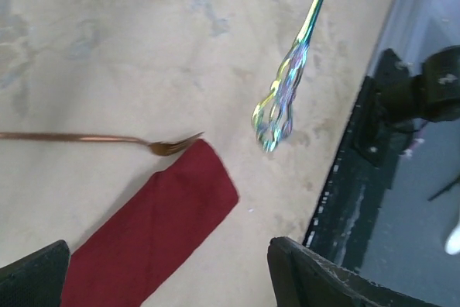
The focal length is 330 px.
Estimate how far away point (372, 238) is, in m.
0.510
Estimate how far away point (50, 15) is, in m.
0.313
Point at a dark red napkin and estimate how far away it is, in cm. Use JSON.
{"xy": [145, 240], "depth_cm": 31.9}
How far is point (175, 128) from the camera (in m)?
0.370
